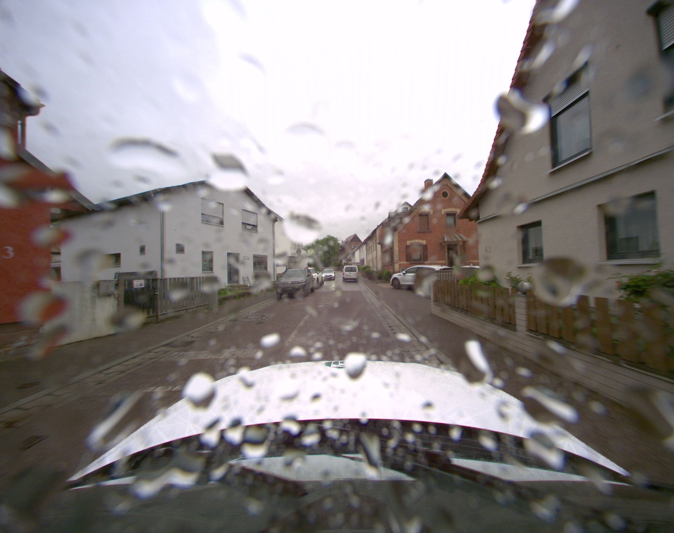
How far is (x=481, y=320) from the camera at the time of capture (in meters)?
4.98

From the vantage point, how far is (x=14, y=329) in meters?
4.66

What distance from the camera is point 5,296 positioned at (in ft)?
15.0

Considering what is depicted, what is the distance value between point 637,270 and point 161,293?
10940 mm

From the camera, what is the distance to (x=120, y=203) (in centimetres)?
1398

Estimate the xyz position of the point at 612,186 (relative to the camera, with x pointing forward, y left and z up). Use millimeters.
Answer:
(4069, -4368, 1249)

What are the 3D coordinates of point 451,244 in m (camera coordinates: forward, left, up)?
(23.80, -10.31, 1.93)

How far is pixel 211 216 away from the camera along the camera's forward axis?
15.5m

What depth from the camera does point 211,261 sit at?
603 inches

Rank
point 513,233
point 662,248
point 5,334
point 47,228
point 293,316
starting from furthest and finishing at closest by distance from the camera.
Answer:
point 293,316, point 513,233, point 47,228, point 5,334, point 662,248

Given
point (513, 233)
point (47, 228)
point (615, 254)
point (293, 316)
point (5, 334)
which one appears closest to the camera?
point (615, 254)

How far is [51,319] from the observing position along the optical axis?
5.13 m

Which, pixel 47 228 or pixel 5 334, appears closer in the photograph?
pixel 5 334

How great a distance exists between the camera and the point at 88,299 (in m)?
5.75

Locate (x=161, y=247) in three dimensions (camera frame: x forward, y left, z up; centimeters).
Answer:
(1276, 914, 85)

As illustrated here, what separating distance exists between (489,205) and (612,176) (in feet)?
11.6

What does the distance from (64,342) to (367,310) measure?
7910 mm

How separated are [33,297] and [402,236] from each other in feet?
74.0

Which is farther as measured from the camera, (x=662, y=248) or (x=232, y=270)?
(x=232, y=270)

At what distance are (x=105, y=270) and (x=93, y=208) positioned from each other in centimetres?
1268

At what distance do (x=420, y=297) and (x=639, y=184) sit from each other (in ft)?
31.2

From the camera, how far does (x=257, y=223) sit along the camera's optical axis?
18961mm

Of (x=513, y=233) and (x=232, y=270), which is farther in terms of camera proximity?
(x=232, y=270)
